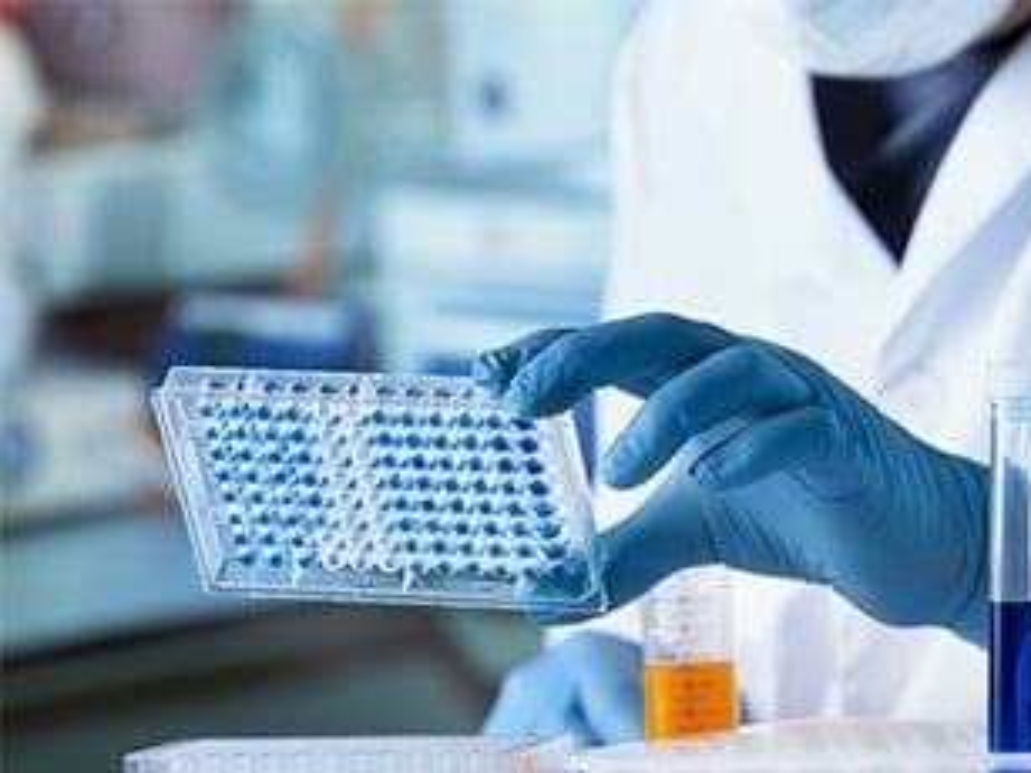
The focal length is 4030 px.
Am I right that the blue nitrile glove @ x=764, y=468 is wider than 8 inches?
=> No.
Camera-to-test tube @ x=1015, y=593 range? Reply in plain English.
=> In camera coordinates, the test tube @ x=1015, y=593 has a depth of 41.7 inches.
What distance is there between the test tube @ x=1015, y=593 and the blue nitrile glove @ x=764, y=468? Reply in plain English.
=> The actual distance between the test tube @ x=1015, y=593 and the blue nitrile glove @ x=764, y=468 is close to 2.9 inches.
